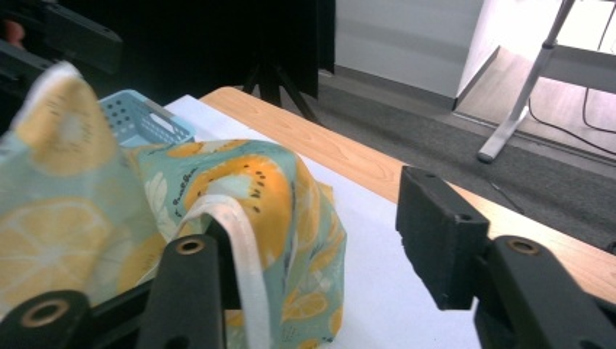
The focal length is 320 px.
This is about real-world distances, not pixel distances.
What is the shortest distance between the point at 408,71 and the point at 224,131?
4.576 feet

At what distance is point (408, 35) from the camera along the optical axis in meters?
1.57

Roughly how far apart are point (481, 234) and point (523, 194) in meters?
1.43

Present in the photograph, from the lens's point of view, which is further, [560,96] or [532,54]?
[532,54]

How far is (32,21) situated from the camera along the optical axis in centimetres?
20.3

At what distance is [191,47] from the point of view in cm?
119.5

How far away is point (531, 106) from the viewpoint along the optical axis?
161.1 centimetres

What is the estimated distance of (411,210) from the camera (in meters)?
0.09

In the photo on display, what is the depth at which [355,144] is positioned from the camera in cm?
54.7

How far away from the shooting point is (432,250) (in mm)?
77

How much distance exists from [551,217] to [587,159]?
1.396ft

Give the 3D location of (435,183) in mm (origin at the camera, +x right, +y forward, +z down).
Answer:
(35, 86, 3)

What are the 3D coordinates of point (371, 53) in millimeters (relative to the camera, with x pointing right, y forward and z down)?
(355, 1756, -672)

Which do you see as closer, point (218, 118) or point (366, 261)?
point (366, 261)

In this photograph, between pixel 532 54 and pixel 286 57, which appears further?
pixel 532 54

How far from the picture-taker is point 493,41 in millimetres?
1774

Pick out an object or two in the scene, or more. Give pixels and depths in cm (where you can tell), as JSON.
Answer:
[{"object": "white strap", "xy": [240, 240], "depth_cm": 7.6}, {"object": "bag", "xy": [240, 181]}]

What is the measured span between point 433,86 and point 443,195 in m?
1.75
